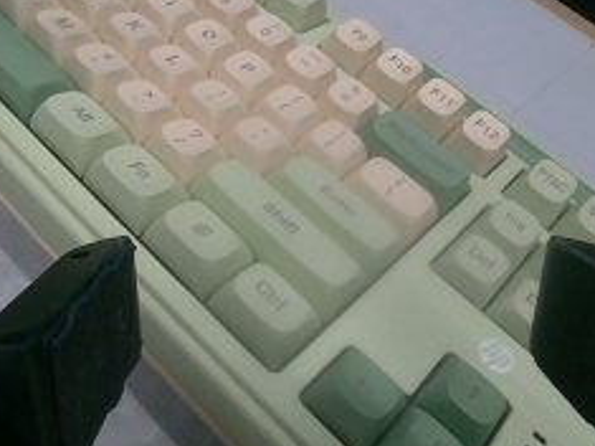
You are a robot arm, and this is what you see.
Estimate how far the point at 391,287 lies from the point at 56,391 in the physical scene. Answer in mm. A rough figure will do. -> Around 99 millimeters
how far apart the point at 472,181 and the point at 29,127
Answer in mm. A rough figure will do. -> Around 134 millimeters
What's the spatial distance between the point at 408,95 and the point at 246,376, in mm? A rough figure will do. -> Around 119 millimeters
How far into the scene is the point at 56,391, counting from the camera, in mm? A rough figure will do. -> Around 64 millimeters
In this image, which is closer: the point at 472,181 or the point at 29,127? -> The point at 29,127
